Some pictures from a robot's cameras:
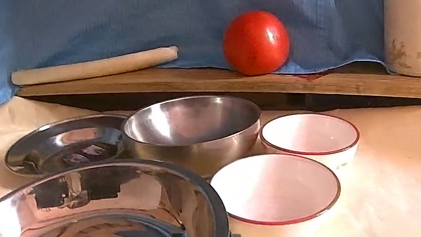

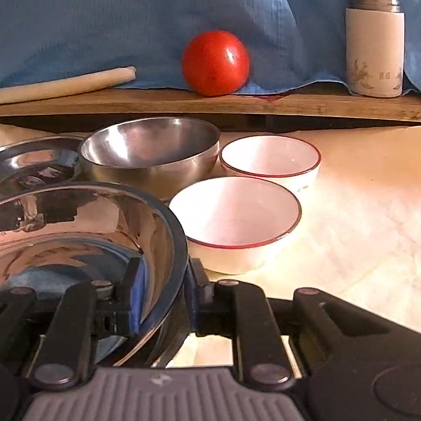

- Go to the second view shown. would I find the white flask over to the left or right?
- Right.
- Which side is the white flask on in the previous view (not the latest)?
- Right.
